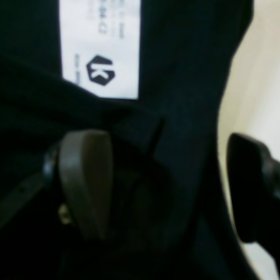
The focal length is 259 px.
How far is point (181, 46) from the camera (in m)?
0.105
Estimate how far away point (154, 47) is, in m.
0.105
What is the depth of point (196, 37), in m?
0.105
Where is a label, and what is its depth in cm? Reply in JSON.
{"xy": [100, 52], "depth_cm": 11.1}
